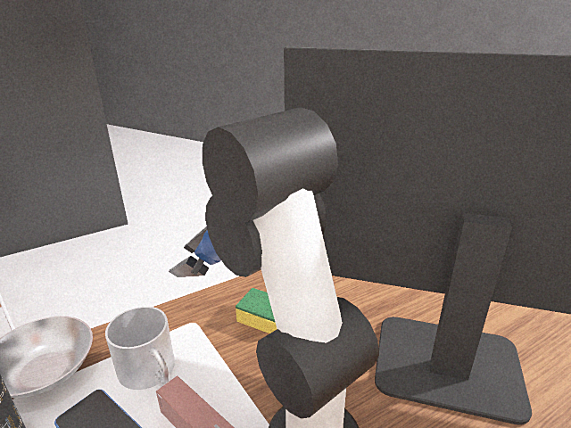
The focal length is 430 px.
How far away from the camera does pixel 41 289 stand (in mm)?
1971

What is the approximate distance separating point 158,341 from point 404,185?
418mm

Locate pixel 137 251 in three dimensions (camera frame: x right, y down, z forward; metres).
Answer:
(-0.777, 0.195, 2.244)

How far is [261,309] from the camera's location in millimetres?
751

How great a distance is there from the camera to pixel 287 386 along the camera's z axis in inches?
17.55

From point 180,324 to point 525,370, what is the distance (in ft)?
1.907

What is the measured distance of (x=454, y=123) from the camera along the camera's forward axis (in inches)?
19.93

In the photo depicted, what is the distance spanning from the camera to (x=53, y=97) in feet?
6.657

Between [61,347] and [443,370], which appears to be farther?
[61,347]

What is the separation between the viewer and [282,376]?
1.470 ft

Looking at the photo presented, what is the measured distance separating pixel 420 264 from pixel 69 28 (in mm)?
2008

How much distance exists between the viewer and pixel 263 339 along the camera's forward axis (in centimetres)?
45.3

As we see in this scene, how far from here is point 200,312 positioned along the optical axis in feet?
2.631

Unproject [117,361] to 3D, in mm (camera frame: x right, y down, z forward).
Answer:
(-249, 218, 630)

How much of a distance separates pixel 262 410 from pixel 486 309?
0.346 meters

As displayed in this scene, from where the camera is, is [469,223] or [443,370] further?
[443,370]

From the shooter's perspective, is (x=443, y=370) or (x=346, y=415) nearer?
(x=346, y=415)
